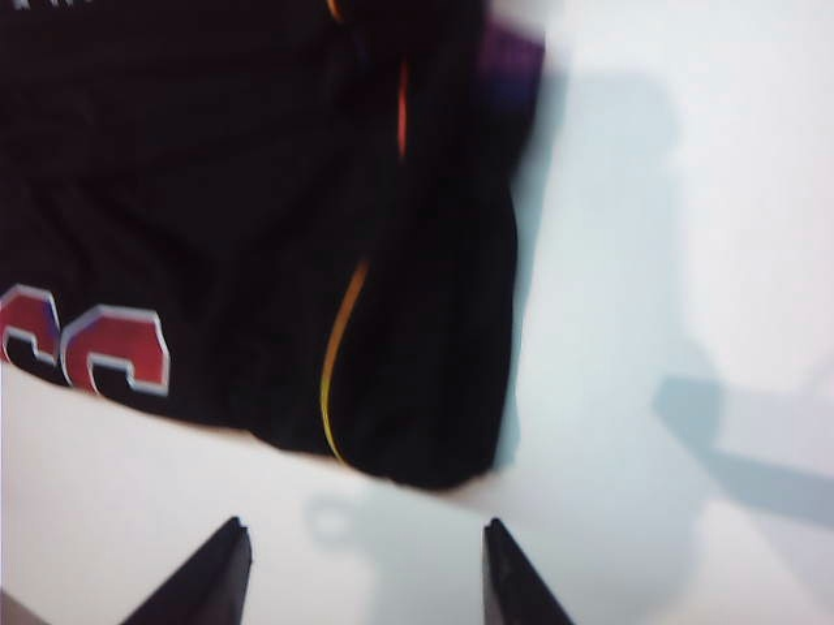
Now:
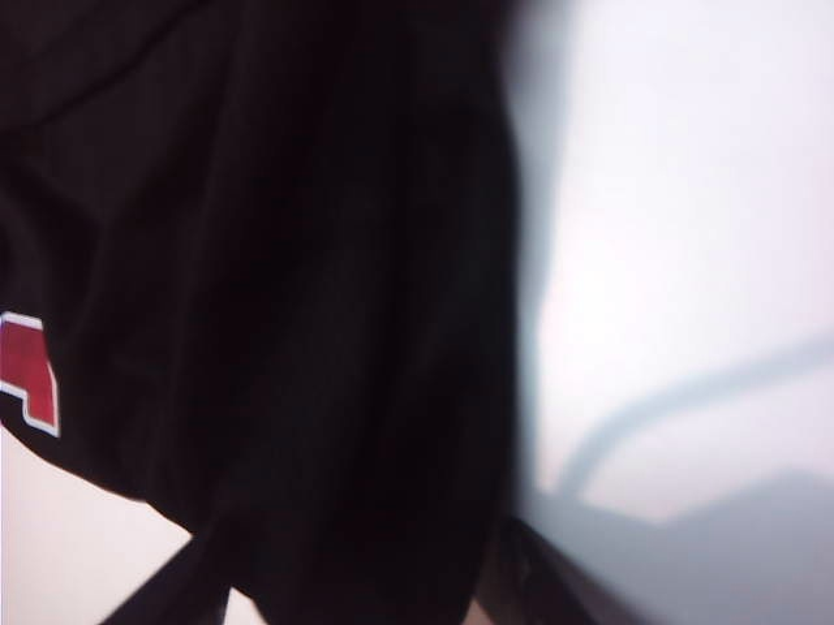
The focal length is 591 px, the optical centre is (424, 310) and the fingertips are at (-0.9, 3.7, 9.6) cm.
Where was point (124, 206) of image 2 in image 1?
[237, 237]
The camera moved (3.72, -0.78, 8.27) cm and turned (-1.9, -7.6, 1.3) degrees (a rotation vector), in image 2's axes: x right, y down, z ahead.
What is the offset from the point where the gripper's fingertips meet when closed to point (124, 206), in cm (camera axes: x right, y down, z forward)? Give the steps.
Same point in image 1: (237, 237)
Lens distortion: small
Without the rotation = (237, 237) rotated by (1.9, 7.6, -1.3) degrees = (318, 223)
Shift in x = 318 - 124 = 194 px
Pixels from centre = 318 - 424 = -106 px
Depth = (focal length * move right - pixels from centre * move ahead) / shift = (591 * 3.72 - (-106) * 8.27) / 194 = (2198.52 - (-876.62)) / 194 = 3075.14 / 194 = 15.9 cm
Right of the camera = (x - centre x) * depth / focal length = (124 - 424) * 15.9 / 591 = -8.1 cm
Down from the camera = (y - centre y) * depth / focal length = (206 - 310) * 15.9 / 591 = -2.8 cm
Offset = (right, down, depth) - fingertips = (-8.1, -2.8, 15.9) - (-0.9, 3.7, 9.6) = (-7.2, -6.5, 6.3) cm
If I closed now, would that point be between the fingertips? no
